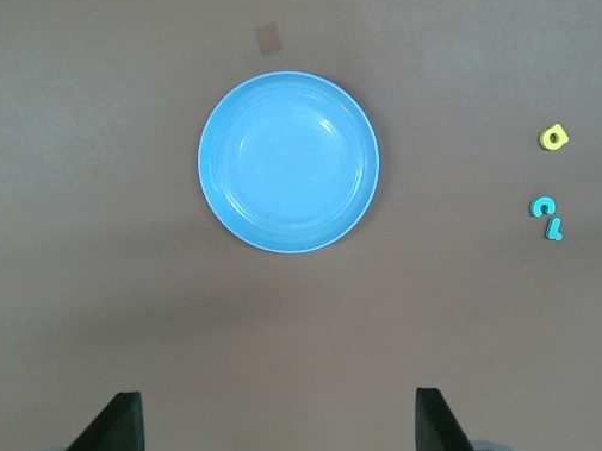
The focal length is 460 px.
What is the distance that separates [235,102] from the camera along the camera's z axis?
499 millimetres

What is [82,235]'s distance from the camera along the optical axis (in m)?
0.56

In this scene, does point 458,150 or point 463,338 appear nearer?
point 458,150

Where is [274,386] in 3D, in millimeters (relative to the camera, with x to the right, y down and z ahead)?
(-33, 204, 585)

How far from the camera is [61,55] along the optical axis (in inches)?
20.16

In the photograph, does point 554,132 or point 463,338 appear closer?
point 554,132

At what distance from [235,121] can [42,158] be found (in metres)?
0.23

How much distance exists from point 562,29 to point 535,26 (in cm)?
2.8

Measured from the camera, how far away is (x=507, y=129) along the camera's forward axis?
19.91 inches

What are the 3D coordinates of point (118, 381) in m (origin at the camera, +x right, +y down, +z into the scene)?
(-0.234, 0.200, 0.594)

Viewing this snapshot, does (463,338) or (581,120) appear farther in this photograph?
(463,338)

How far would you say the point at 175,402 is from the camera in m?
0.60

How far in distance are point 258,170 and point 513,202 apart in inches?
11.56

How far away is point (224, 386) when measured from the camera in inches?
23.17

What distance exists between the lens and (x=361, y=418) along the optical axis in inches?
23.20

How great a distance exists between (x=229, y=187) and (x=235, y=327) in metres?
0.18

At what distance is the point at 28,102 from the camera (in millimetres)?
525

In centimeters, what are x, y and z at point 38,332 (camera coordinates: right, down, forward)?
(-33.0, 13.5, 58.5)

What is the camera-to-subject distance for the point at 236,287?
560 mm

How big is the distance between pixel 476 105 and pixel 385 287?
23.1cm

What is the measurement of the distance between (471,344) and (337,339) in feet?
0.54
